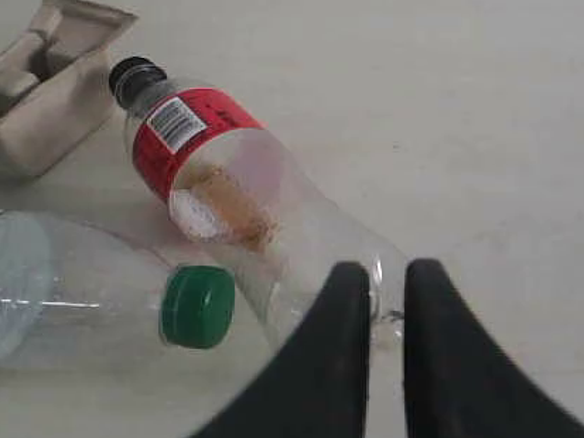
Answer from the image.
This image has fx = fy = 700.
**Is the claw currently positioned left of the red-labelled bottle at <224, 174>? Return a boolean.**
False

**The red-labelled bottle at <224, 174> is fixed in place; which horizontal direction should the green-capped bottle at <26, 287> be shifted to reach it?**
Right.

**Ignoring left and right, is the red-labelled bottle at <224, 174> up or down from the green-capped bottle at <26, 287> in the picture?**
Up.

